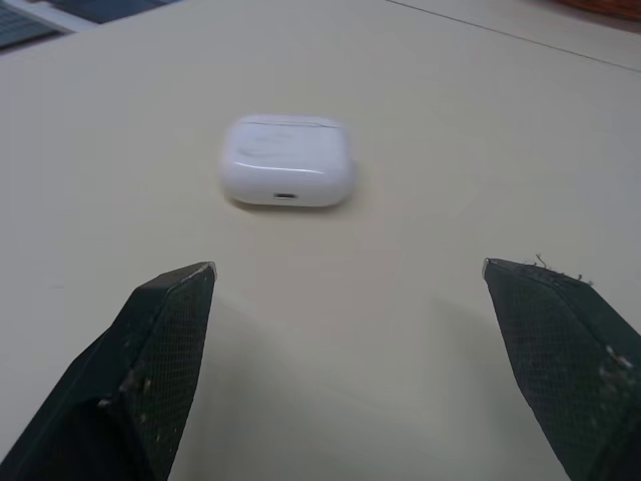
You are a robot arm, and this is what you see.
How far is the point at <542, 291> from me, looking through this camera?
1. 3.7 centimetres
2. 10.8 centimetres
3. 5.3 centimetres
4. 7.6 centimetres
4
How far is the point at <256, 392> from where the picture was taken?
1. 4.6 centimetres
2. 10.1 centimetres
2
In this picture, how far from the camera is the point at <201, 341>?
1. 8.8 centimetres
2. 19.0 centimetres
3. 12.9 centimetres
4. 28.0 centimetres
1
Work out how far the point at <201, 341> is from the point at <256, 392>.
2.3 centimetres.
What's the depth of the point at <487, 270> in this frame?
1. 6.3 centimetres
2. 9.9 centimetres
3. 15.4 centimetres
2
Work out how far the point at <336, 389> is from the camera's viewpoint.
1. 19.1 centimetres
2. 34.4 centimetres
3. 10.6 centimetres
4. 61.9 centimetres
3
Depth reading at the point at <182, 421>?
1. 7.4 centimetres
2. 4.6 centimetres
1
